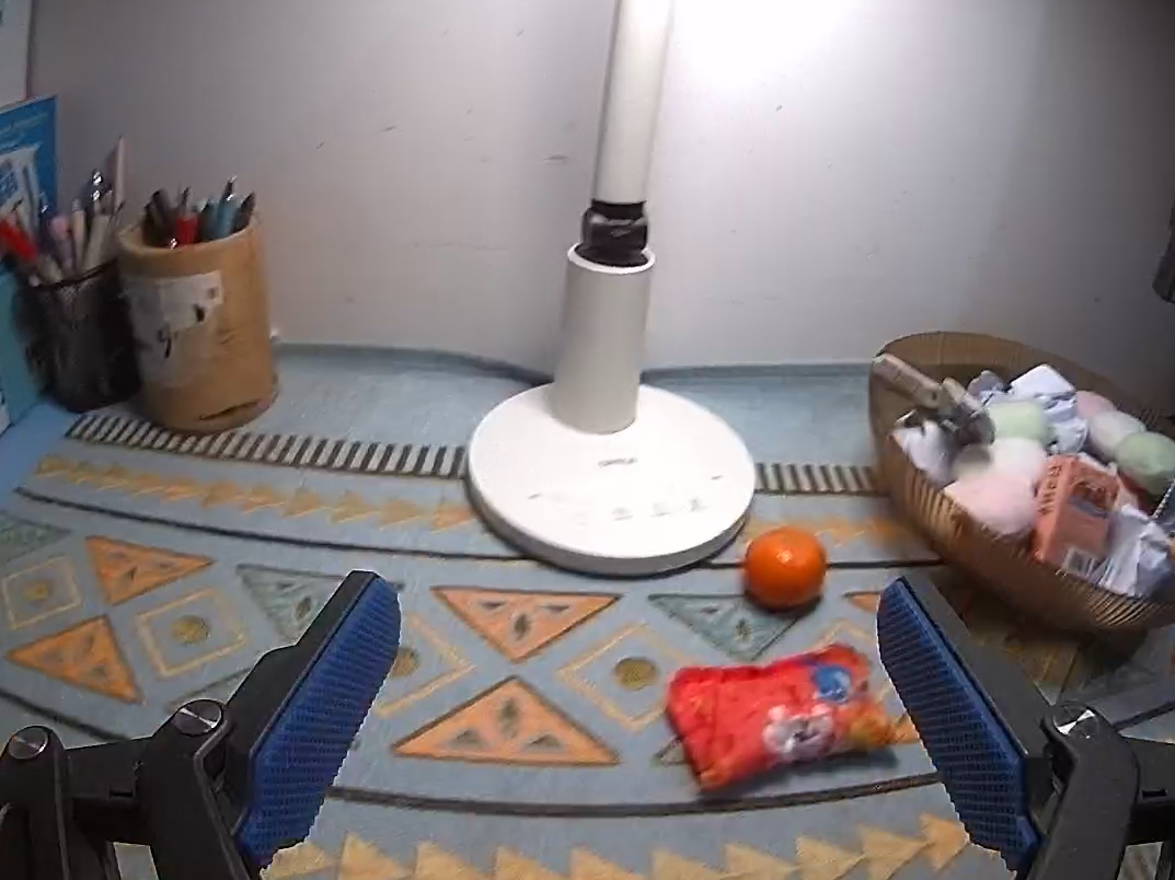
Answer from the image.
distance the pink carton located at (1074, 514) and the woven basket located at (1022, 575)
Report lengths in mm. about 52 millimetres
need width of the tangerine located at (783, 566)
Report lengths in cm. about 4.1 centimetres
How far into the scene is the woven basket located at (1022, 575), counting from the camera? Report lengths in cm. about 25.3 centimetres
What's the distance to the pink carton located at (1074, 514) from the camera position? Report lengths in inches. about 10.7 inches
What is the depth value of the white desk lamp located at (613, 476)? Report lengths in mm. about 356 millimetres
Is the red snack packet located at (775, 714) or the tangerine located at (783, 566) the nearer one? the red snack packet
